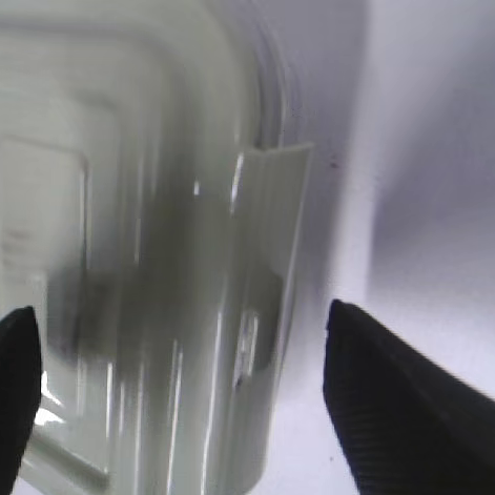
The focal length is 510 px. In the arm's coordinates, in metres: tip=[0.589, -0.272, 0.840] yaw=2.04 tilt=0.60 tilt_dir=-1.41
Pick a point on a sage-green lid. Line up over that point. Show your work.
Sage-green lid: pixel (121, 242)
Spot straight below the gripper: (181, 341)
Offset right in the picture ~ -0.007 m
Offset up in the picture ~ 0.025 m
Picture right, in the arm's axes = (cos(yaw), sin(yaw)) = (cos(2.04), sin(2.04)) = (-0.452, 0.892)
Picture up, in the arm's axes = (-sin(yaw), cos(yaw)) = (-0.892, -0.452)
Move = offset right * picture right + offset up * picture up = -0.007 * (-0.452, 0.892) + 0.025 * (-0.892, -0.452) = (-0.019, -0.018) m
Target = tip + move = (0.589, -0.272) + (-0.019, -0.018) = (0.570, -0.290) m
Length of the move = sqrt((-0.019)**2 + (-0.018)**2) = 0.026 m
Lined up to begin with (within 0.02 m)? 0.026 >= 0.02, so no
